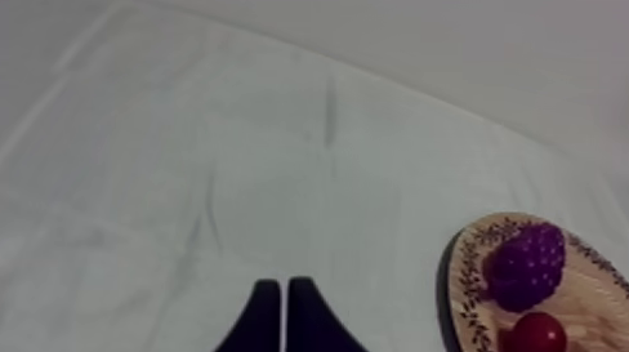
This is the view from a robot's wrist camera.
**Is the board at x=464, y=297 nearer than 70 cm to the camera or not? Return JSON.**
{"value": true}

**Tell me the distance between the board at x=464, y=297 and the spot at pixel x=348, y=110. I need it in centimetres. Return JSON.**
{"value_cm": 27.6}

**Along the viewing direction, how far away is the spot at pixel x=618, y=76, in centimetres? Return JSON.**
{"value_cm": 63.6}

